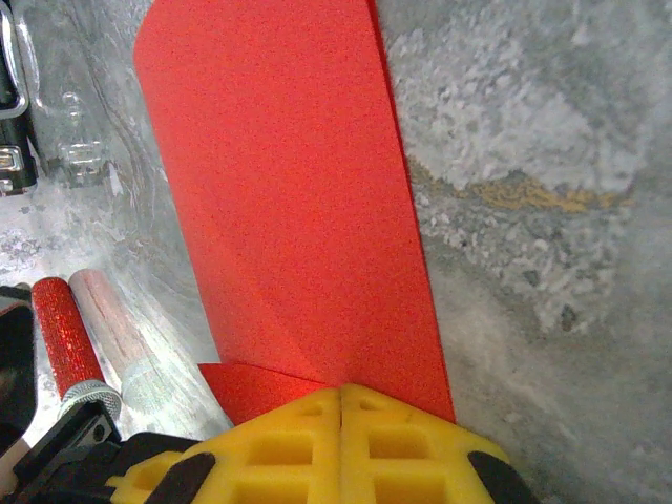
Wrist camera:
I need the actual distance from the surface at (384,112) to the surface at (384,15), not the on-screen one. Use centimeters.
about 1.5 centimeters
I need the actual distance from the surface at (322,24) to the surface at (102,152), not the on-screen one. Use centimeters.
about 19.3 centimeters
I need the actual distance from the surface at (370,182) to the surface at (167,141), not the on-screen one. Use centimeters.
about 9.8 centimeters
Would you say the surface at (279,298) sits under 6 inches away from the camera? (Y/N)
Y
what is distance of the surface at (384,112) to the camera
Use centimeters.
about 6.7 centimeters
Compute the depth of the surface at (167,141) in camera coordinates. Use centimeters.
about 14.2 centimeters
